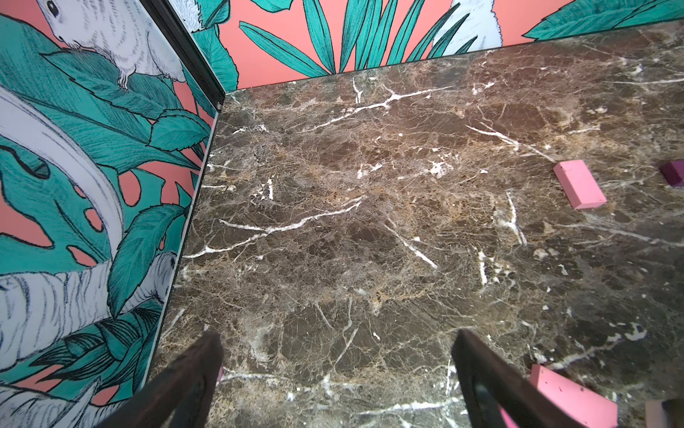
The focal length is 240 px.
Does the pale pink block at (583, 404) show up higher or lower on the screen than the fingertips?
lower

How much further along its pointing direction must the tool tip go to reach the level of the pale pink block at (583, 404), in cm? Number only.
5.6

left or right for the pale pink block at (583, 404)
right

